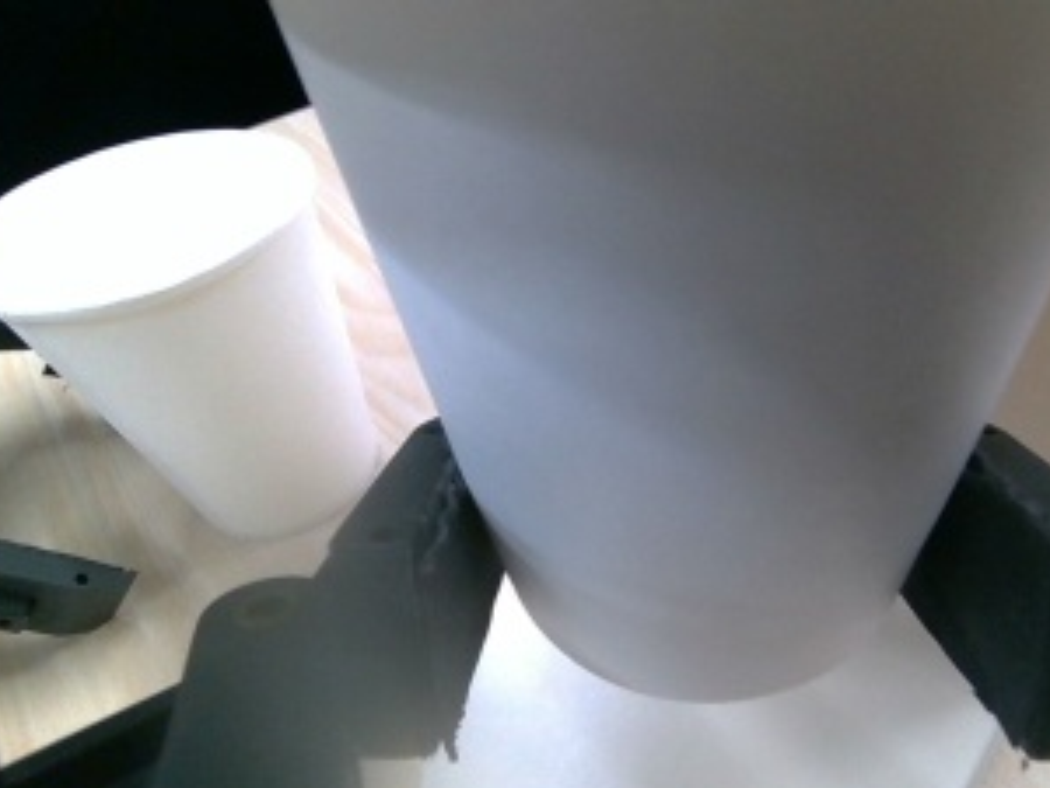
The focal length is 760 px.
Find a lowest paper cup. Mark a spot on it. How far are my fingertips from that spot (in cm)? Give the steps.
Where the fingertips would meet: at (692, 464), depth ≈ 11.2 cm
Lowest paper cup: at (141, 257), depth ≈ 16.9 cm
Forward = object depth - fingertip depth = 16.9 - 11.2 = 5.7 cm
Right of the fingertips ≈ -11.9 cm
Down from the fingertips ≈ -4.3 cm
Straight-line distance = √(forward² + right² + down²) = √(5.7² + (-11.9)² + (-4.3)²) = 13.9 cm
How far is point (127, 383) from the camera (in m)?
0.165
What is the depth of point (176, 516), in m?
0.229
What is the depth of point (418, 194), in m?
0.047
